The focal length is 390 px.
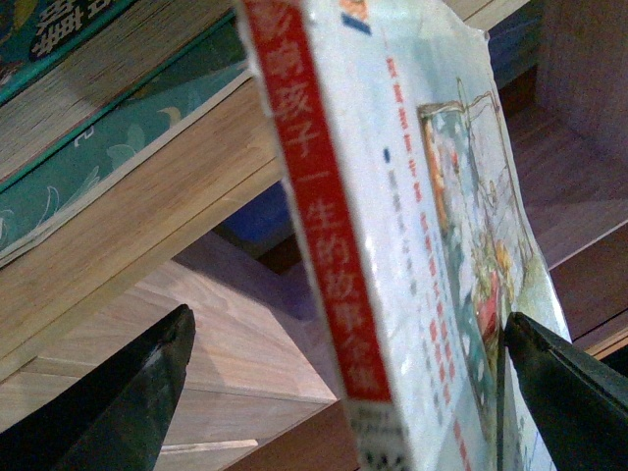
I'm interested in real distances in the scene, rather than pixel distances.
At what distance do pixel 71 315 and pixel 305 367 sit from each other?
50.2 cm

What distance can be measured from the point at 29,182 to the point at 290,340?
1.692ft

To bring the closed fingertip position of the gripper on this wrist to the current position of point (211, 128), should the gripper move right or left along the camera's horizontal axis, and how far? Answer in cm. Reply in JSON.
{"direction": "left", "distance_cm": 6.5}

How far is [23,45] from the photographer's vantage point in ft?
0.834

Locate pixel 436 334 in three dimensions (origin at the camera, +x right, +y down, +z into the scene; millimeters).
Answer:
(22, 16, 69)

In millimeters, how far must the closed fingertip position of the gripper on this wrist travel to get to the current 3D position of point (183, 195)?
140

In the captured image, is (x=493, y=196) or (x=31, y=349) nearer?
(x=493, y=196)

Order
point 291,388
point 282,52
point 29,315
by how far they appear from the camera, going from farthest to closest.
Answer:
point 291,388 → point 29,315 → point 282,52

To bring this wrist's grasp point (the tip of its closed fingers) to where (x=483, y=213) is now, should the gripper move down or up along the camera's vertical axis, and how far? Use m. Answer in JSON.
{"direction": "up", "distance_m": 0.029}

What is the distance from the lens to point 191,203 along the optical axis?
21.0 cm

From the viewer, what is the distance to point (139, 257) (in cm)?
22.3

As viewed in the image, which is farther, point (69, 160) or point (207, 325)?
point (207, 325)

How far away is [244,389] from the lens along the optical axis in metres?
0.472

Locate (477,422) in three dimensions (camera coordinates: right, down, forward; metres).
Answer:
(0.033, 0.037, 0.079)

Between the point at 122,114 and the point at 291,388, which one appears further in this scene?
the point at 291,388

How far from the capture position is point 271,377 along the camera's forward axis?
544 mm

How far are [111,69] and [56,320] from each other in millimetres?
157

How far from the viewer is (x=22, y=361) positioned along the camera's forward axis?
0.250 meters

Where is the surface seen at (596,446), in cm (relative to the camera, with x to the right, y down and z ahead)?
(5.2, 3.8, 7.2)

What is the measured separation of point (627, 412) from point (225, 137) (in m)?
0.193

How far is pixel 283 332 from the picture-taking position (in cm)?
69.3

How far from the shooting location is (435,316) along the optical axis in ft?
0.229

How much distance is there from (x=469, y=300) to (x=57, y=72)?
0.259 metres

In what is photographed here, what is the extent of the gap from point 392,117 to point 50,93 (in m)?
0.251

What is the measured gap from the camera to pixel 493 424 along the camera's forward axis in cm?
8.8

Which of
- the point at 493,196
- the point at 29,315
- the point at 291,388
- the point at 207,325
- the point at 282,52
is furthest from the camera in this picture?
the point at 291,388

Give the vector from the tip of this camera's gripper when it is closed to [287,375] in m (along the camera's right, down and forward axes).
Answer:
(-0.048, 0.185, 0.497)
